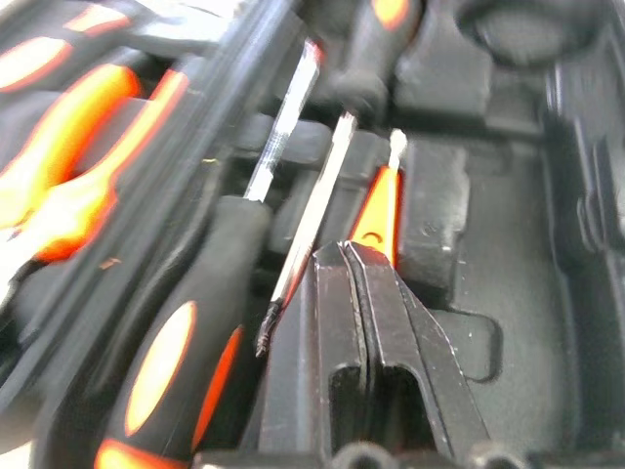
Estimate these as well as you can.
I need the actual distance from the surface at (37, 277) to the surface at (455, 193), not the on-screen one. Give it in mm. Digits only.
126

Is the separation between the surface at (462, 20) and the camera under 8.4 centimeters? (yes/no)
No

